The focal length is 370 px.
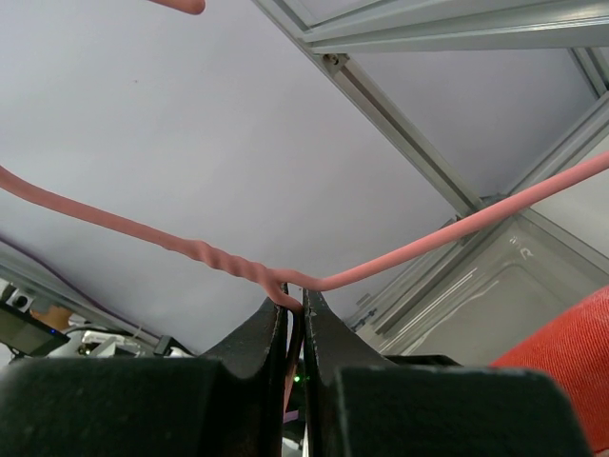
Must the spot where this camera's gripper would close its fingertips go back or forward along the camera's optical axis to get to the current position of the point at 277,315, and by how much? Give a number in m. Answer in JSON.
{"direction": "back", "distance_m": 0.048}

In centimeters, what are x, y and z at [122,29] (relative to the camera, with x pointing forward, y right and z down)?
(56.2, -27.8, -30.8)

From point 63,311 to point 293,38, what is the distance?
688mm

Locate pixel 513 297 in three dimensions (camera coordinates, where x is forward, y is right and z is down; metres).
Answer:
(0.602, 0.340, 0.107)

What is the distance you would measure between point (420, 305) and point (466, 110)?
0.382 metres

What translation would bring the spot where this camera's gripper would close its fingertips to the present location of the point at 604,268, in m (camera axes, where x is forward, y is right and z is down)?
(0.298, 0.368, 0.024)

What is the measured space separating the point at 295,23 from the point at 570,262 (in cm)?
51.2

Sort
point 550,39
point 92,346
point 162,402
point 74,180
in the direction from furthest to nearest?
point 92,346
point 74,180
point 550,39
point 162,402

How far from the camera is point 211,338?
86.9 centimetres

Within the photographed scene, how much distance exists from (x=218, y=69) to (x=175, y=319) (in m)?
0.531

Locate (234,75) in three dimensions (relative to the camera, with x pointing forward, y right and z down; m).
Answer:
(0.613, -0.115, -0.258)

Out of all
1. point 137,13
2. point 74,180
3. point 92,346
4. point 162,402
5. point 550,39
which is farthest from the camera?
point 92,346

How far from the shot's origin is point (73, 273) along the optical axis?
73.9 cm

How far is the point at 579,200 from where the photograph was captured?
614mm

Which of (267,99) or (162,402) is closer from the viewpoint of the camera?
(162,402)

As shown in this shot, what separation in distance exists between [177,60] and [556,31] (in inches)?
23.01

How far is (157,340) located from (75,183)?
391mm

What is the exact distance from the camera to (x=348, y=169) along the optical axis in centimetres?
71.4

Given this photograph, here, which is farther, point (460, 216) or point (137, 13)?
point (460, 216)

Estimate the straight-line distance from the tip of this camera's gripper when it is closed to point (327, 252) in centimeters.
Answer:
64.9

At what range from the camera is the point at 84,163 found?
2.105 ft

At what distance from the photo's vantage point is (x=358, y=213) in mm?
761

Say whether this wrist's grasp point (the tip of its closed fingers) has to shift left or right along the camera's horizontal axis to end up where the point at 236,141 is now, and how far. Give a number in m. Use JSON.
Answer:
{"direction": "left", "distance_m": 0.117}

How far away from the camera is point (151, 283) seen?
0.776 metres

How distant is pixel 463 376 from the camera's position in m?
0.034

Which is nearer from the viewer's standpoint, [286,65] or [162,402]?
[162,402]

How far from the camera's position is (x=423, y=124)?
69.3 centimetres
